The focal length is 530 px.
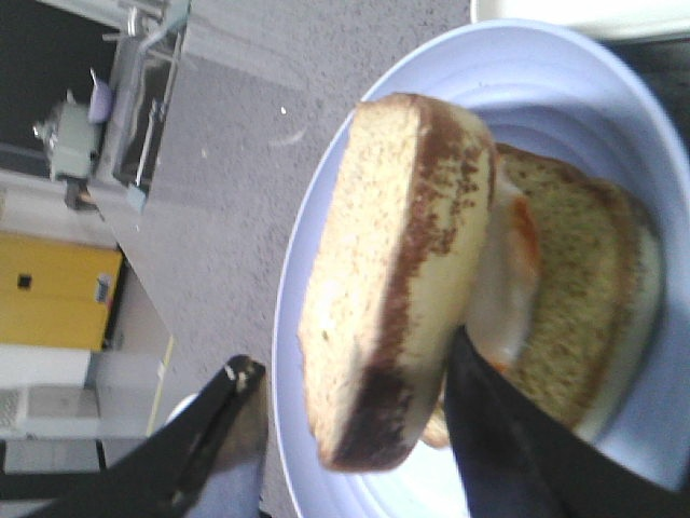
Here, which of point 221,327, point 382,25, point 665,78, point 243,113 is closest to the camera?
point 665,78

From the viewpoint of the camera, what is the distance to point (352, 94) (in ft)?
1.090

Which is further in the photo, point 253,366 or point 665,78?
point 665,78

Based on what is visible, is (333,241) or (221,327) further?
(221,327)

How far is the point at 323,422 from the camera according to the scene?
122 millimetres

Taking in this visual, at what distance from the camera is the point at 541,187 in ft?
0.533

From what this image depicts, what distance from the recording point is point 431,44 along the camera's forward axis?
0.221 metres

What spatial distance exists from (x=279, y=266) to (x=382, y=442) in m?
0.266

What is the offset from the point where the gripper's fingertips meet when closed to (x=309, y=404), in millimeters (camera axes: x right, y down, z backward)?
(-11, 7, -15)

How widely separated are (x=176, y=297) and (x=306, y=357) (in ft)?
1.579

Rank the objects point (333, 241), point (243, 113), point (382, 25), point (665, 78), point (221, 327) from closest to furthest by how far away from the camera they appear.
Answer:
point (333, 241) < point (665, 78) < point (382, 25) < point (221, 327) < point (243, 113)

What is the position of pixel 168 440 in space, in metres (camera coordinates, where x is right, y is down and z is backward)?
(-0.026, 0.029, -0.080)

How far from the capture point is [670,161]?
0.128 m

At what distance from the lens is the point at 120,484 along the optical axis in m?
0.069

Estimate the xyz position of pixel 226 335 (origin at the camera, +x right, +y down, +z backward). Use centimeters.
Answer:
(-9.5, 7.3, -43.8)

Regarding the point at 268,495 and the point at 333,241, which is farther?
the point at 268,495

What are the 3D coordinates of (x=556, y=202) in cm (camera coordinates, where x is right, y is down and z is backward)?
(6.3, -1.3, -15.7)

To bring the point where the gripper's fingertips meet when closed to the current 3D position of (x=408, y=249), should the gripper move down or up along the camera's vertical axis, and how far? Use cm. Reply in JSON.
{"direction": "up", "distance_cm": 3.1}

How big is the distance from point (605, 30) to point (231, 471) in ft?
0.580

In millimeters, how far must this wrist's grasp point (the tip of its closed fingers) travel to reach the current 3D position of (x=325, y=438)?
14

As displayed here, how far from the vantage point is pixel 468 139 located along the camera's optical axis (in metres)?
0.108

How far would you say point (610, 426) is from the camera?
0.159m

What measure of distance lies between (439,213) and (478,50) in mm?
125

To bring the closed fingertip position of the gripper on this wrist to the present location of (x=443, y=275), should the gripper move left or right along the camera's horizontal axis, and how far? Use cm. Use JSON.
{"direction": "right", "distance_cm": 1.8}

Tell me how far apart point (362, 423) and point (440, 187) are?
5.3 cm

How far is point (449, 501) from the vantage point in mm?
208

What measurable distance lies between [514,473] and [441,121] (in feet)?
0.220
